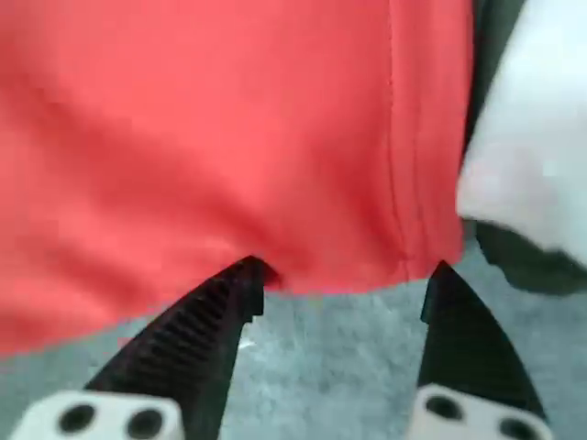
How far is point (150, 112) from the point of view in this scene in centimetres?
11.8

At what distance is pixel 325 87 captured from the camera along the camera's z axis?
110mm

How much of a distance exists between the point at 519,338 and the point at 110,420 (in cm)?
13.1

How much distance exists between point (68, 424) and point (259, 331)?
82mm

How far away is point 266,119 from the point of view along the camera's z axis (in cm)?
11.4

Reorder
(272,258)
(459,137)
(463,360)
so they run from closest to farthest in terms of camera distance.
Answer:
(463,360) → (459,137) → (272,258)

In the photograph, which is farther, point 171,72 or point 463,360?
point 171,72

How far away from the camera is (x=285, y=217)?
12.4 centimetres

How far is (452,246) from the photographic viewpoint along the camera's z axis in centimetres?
12.3

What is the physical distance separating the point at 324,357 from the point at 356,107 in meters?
0.090

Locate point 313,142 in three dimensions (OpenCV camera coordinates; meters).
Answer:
(0.007, -0.020, 0.115)

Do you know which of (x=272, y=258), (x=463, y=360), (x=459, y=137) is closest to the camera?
(x=463, y=360)

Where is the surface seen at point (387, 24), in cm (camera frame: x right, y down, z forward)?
(2.4, -4.7, 10.3)

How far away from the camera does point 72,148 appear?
4.89 inches

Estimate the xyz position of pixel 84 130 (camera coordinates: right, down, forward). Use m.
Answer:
(-0.059, -0.024, 0.122)

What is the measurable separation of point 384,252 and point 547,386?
8.4 centimetres

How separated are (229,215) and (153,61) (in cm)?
4.8

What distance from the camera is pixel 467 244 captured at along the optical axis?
0.128 metres

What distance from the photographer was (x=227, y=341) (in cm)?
10.1

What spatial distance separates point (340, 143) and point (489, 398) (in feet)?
0.227

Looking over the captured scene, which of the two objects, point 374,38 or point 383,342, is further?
point 383,342

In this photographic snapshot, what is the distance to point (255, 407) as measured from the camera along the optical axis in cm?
16.4
